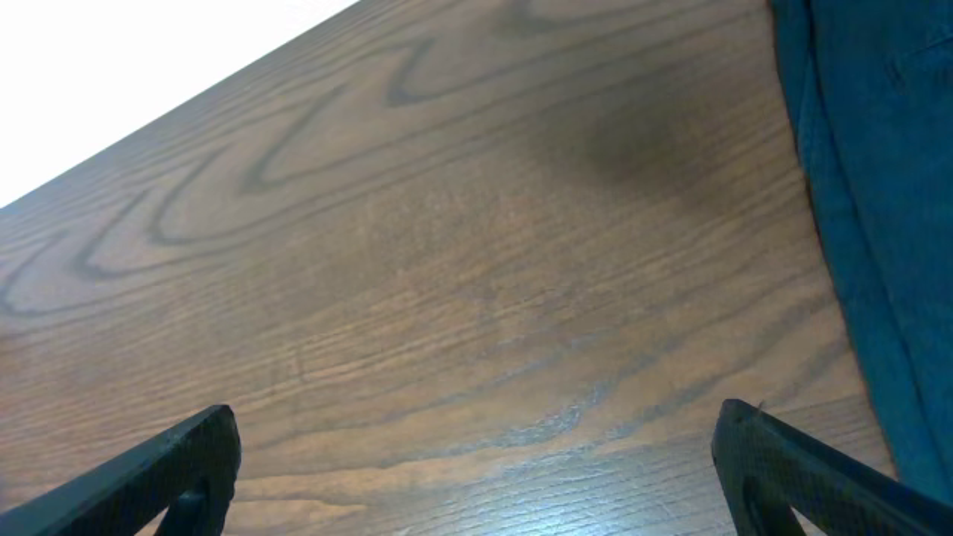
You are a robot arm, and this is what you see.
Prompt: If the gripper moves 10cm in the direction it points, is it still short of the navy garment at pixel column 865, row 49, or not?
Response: yes

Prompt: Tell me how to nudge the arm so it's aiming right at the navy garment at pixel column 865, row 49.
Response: right 18.9cm / up 7.0cm

